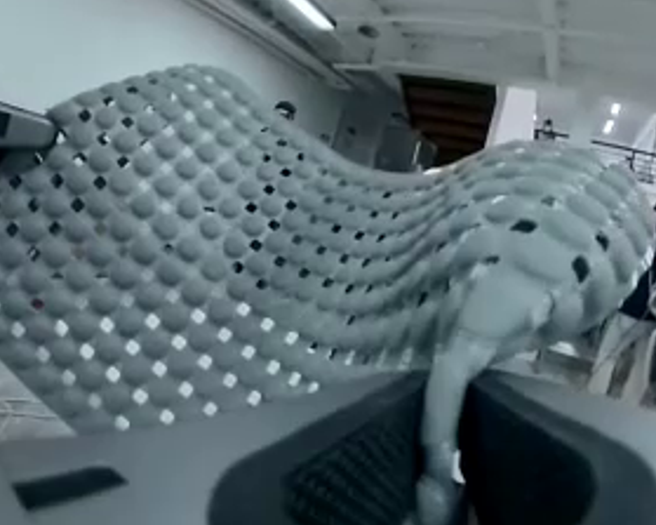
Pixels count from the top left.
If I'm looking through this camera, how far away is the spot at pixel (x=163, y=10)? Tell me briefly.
2.95 m or so.
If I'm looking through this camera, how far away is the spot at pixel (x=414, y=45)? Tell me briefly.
3.23 m or so.
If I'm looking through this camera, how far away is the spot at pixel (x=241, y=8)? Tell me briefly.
2.92 m or so.
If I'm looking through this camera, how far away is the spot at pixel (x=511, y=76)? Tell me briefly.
2.67 m or so.
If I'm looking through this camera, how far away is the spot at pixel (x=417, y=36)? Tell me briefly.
3.08 m or so.
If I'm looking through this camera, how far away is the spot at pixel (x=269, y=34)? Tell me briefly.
3.28 m or so.
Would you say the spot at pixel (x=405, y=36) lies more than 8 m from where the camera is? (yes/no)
No.
